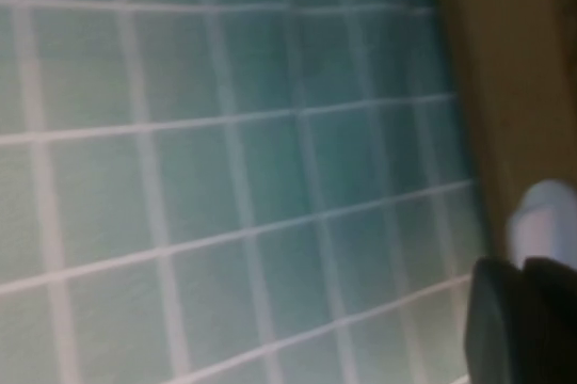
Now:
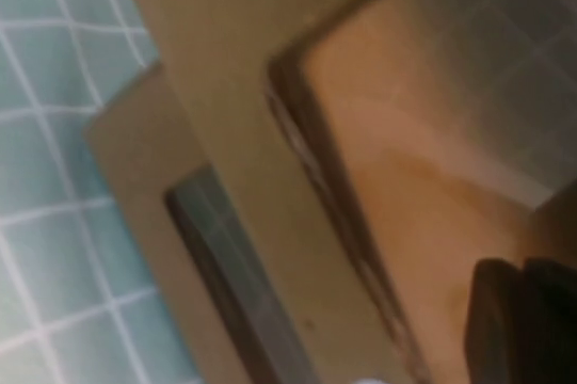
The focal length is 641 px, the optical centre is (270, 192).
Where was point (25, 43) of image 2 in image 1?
out of view
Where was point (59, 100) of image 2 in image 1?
out of view
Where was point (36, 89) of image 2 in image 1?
out of view
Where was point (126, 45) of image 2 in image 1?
out of view
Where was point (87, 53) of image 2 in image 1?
out of view
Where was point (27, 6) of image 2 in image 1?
out of view
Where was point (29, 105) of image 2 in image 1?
out of view
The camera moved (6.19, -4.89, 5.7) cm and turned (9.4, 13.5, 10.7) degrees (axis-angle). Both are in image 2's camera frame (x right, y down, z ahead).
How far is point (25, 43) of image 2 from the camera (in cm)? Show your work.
Match in image 1: out of view, so can't triangulate
Depth by eye ~ 33.1 cm
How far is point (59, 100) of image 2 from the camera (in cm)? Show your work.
Match in image 1: out of view, so can't triangulate
Depth by eye ~ 33.0 cm
